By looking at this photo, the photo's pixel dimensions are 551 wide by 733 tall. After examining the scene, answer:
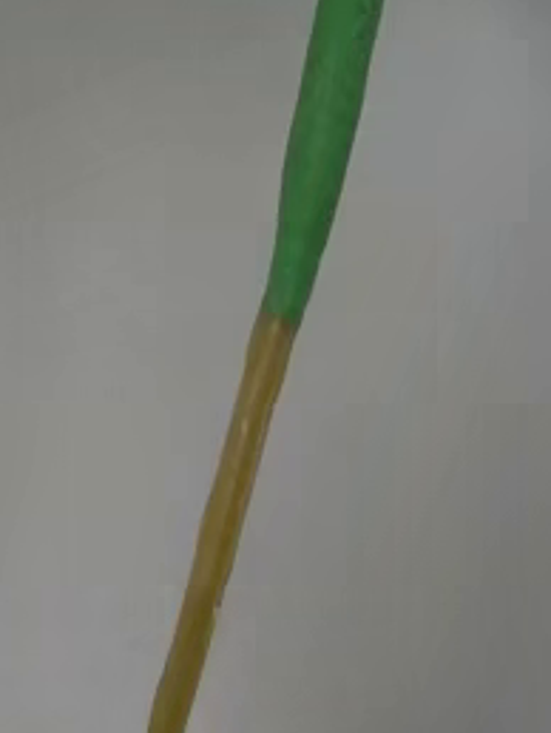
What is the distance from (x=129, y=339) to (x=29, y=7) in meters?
0.05

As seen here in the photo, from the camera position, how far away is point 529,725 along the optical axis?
0.596ft

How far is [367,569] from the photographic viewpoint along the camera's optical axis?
0.584 ft

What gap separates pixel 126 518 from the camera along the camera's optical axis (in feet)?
0.58

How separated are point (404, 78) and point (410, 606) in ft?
0.27

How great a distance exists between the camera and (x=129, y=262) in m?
0.17

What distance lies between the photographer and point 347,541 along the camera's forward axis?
0.582 ft

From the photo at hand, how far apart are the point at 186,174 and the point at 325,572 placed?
6.6cm

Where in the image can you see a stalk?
(200, 592)

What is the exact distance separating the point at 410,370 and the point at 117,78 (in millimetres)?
63

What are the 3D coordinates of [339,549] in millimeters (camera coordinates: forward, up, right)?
(178, -29, 10)

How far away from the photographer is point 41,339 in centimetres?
17.2

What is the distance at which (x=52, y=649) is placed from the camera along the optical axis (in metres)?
0.18

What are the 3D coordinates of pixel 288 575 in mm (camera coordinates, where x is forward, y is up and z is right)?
(178, -33, 2)

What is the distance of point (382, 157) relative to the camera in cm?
17.2
